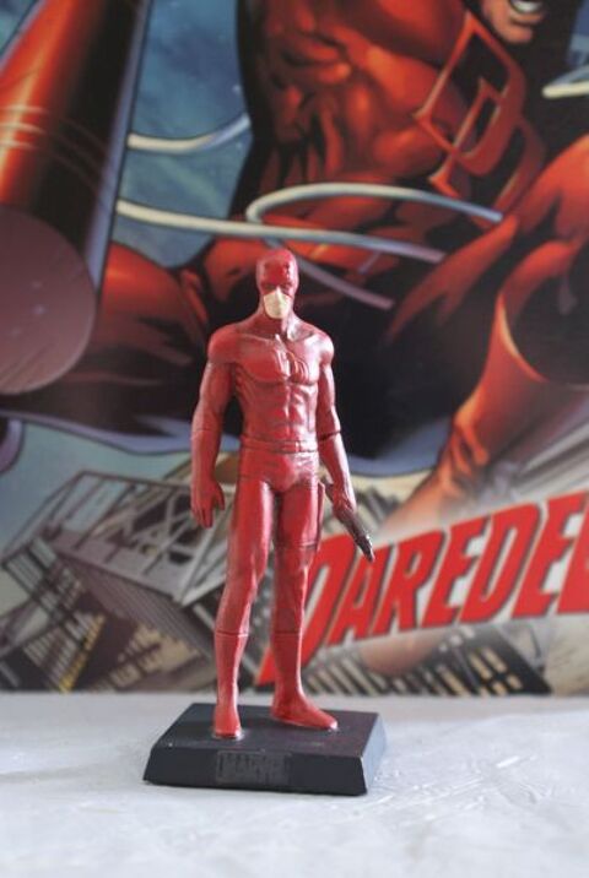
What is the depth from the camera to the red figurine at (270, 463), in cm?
35.1
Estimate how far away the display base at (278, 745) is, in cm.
35.2
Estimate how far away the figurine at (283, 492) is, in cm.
35.1
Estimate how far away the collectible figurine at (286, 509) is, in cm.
35.1
